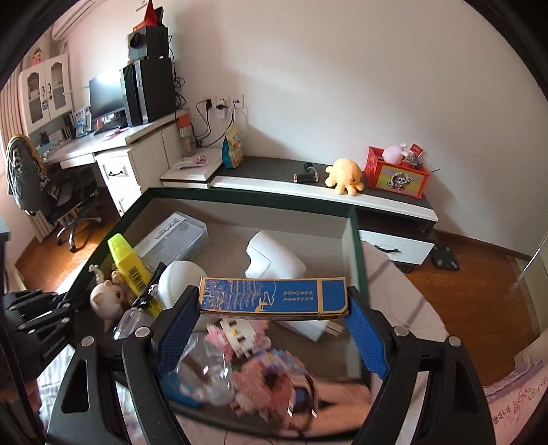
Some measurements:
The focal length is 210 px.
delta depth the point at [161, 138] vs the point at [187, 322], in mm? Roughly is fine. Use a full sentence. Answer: Seen from the camera, the point at [161, 138] lies further off than the point at [187, 322] by about 850 mm.
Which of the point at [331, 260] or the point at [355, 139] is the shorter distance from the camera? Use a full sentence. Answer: Of the point at [331, 260] and the point at [355, 139], nearest the camera position is the point at [331, 260].
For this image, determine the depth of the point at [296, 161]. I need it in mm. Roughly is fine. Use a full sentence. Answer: In this image, the depth of the point at [296, 161] is roughly 1171 mm.
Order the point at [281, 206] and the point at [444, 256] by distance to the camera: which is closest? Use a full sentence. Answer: Between the point at [281, 206] and the point at [444, 256], the one more in the foreground is the point at [281, 206].
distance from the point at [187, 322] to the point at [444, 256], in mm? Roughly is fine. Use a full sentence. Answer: From the point at [187, 322] to the point at [444, 256] it is 1669 mm.
